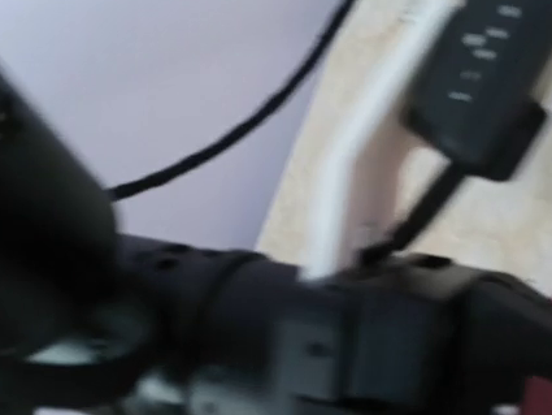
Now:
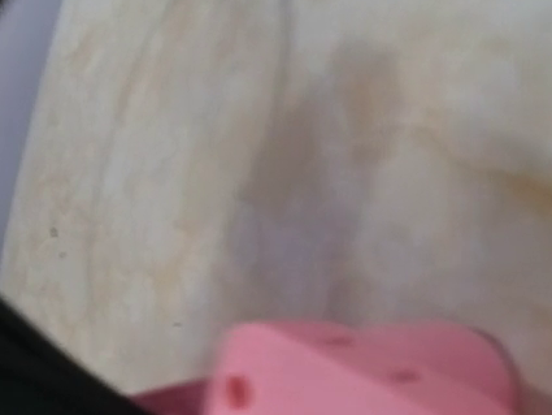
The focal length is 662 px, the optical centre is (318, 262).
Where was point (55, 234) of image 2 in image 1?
hidden
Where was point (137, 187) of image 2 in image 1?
hidden
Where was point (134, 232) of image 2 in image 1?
[475, 198]
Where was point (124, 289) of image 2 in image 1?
[459, 248]
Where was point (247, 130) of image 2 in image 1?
out of view
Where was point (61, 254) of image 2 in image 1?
hidden
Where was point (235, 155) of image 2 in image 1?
out of view
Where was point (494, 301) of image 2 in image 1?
out of view
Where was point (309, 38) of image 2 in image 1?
out of view
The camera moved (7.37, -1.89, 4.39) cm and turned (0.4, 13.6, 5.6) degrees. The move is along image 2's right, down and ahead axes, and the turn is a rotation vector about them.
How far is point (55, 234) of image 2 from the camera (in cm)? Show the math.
In image 1: hidden, so can't triangulate
Depth by eye ~ 37.0 cm
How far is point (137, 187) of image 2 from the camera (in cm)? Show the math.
In image 1: hidden, so can't triangulate
Depth by eye ~ 27.2 cm
